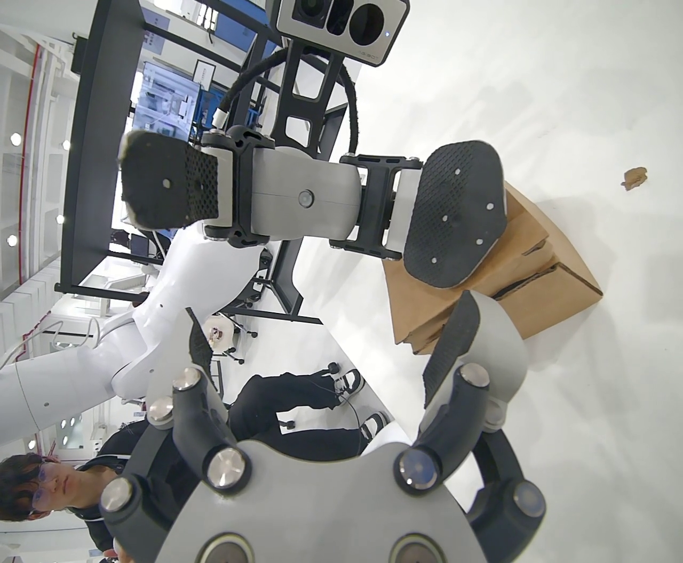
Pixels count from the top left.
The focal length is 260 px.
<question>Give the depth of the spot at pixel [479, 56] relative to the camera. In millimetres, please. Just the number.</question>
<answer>235</answer>
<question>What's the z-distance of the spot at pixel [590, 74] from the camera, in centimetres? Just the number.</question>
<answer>15.5</answer>
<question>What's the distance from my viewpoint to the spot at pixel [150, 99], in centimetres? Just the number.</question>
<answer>240.5</answer>
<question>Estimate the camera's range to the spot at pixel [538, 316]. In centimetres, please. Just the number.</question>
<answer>14.5</answer>
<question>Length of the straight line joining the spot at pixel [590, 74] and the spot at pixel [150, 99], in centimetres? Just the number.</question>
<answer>343.9</answer>
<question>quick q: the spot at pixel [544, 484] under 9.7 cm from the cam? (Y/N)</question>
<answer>N.</answer>
